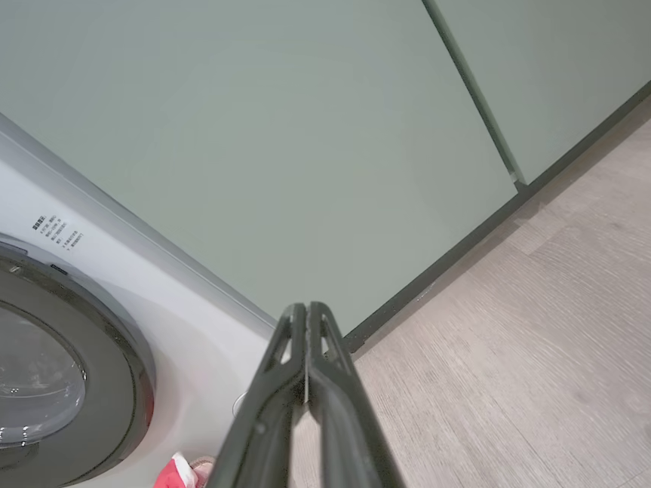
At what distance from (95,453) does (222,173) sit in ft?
1.662

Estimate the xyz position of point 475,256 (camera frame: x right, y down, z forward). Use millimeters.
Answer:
(283, 26, 712)

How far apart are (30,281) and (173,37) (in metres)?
0.319

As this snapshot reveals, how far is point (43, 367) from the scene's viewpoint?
54.0 centimetres

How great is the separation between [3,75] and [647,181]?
0.861 m

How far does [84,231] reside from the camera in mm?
437

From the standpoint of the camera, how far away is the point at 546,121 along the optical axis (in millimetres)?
582

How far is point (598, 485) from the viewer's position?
378mm

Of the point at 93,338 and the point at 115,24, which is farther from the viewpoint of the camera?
the point at 93,338

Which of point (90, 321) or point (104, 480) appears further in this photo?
point (104, 480)

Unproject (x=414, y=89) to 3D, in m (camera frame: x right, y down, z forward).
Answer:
(0.114, -0.197, 0.504)

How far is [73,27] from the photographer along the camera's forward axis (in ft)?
1.218

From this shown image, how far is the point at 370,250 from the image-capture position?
0.588 m

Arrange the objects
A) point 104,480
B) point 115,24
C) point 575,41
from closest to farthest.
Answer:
1. point 115,24
2. point 575,41
3. point 104,480

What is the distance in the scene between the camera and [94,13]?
373 mm

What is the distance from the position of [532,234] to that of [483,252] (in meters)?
0.085

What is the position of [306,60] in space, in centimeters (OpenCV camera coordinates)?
(-2.2, -21.1, 45.1)

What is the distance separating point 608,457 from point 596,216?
14.75 inches

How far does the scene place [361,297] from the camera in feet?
2.047

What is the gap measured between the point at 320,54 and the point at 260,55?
70 millimetres

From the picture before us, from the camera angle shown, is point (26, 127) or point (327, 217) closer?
point (26, 127)

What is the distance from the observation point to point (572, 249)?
23.57 inches

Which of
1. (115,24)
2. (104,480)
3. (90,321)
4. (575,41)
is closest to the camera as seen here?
(115,24)
